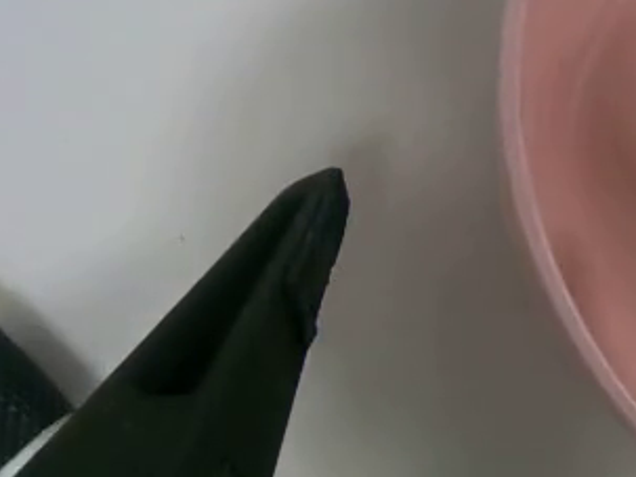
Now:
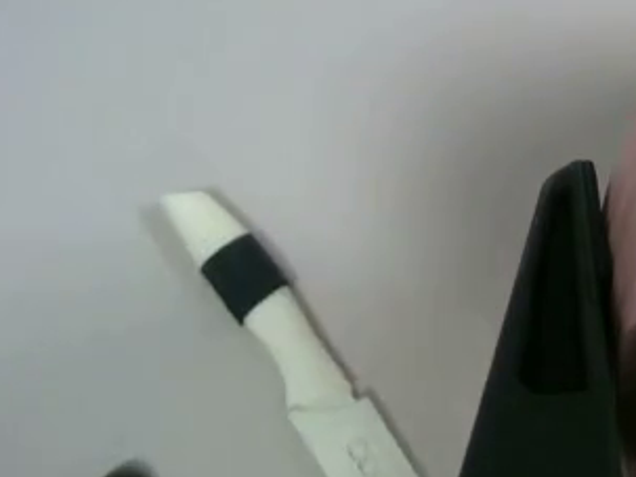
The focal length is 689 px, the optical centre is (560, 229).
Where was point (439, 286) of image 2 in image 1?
[383, 373]
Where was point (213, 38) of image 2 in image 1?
out of view
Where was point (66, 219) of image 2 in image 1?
out of view
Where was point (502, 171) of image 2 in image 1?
[490, 136]
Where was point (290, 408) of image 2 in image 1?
out of view
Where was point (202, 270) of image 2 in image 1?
out of view
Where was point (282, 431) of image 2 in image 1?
out of view
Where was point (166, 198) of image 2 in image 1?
out of view
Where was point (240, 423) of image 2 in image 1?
out of view
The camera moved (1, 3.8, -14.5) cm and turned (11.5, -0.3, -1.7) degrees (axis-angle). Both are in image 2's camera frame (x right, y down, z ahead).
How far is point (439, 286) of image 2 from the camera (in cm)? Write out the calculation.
In image 1: (383, 373)
Lens distortion: small
With the camera's turn undone = (383, 373) rotated by (-11.5, 0.3, 1.7) degrees = (369, 520)
Shift in y = 520 - 286 = 234 px
Pixels from centre = 520 - 229 = 291 px
Depth = (focal length · move down - pixels from centre · move ahead) / shift = (689 · 3.8 - 291 · (-14.5)) / 234 = (2618.2 - (-4219.5)) / 234 = 6837.7 / 234 = 29.2 cm
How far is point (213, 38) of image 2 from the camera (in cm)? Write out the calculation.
In image 1: out of view, so can't triangulate
Estimated depth ≈ 29.4 cm
